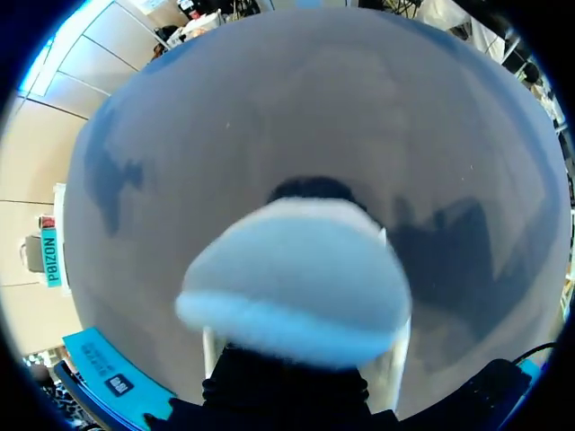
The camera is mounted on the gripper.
Operator: For this image, determine the depth of the spot at pixel (376, 181).
Robot: 12.9 cm.
Operator: Find the depth of the spot at pixel (411, 101).
Robot: 12.1 cm.
Operator: Straight-line distance, the spot at pixel (157, 179) to the spot at pixel (376, 181)?
Robot: 21.8 cm.
Operator: Find the distance between the spot at pixel (321, 121) and the spot at pixel (441, 275).
Robot: 16.4 cm.
